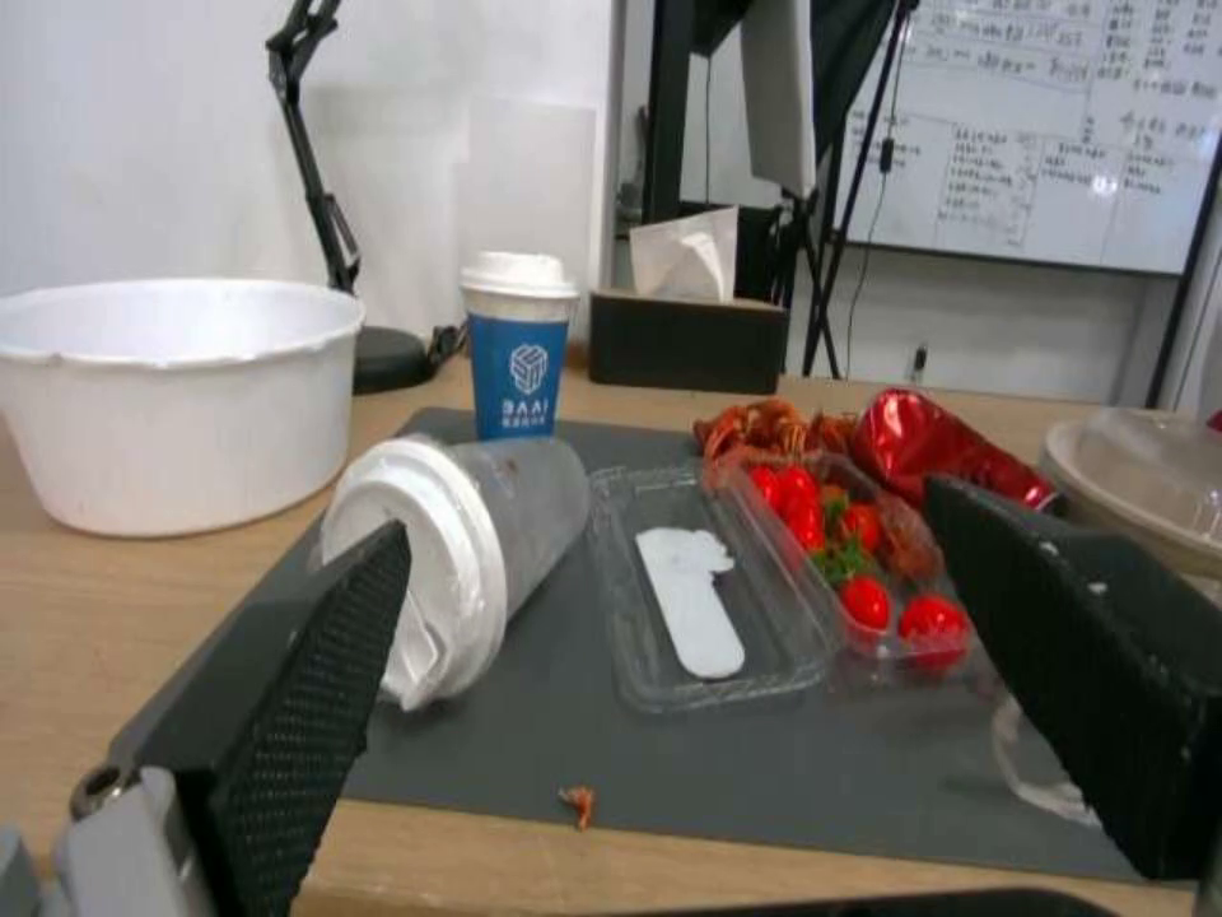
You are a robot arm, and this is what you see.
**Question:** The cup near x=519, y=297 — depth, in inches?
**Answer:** approx. 16.6 inches

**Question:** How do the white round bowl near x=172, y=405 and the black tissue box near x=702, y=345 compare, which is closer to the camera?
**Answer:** the white round bowl

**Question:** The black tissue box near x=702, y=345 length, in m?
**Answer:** approx. 0.227 meters

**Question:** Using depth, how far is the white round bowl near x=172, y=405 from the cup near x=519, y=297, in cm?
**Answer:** approx. 21.0 centimeters

